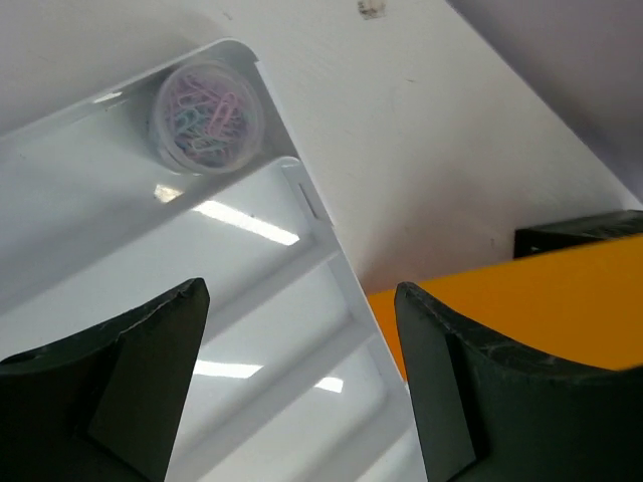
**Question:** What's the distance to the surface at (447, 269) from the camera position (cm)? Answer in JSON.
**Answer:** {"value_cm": 40.5}

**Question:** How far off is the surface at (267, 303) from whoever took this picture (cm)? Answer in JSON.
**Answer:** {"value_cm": 30.3}

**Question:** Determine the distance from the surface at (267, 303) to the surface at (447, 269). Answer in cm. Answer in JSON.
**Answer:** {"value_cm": 20.2}

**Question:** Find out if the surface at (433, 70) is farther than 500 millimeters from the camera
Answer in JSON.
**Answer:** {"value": false}

